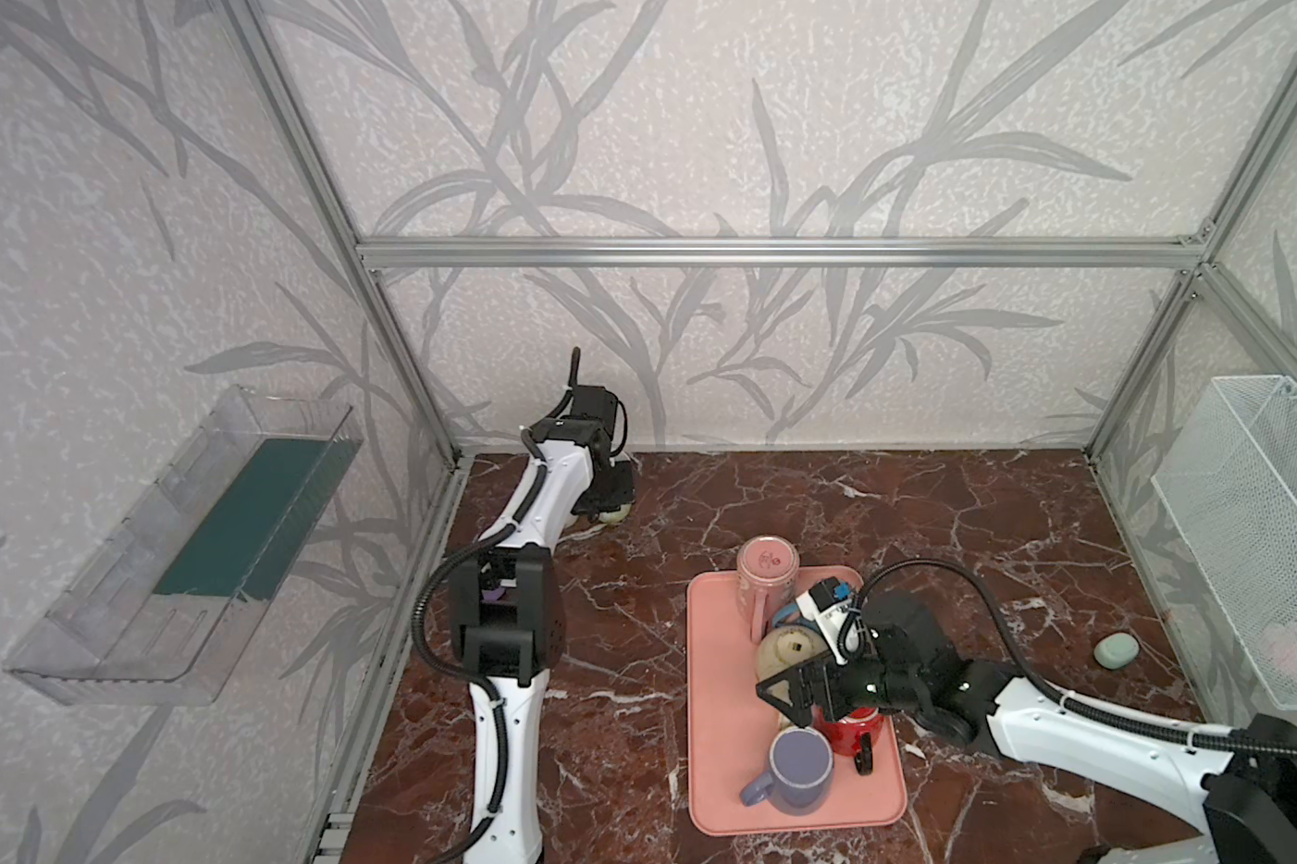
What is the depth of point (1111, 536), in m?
1.135
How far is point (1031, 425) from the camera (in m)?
1.261
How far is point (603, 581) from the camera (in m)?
1.064
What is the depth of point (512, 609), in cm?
63.2
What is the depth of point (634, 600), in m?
1.042
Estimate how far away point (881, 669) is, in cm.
71.2
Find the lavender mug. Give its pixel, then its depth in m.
(796, 778), 0.778 m
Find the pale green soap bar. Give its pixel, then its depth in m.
(1114, 651), 0.959 m
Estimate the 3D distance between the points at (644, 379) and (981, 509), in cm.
61.7
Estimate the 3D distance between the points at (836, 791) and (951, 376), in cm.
71.0
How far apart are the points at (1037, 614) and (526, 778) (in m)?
0.754
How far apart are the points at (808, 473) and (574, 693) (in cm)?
54.3
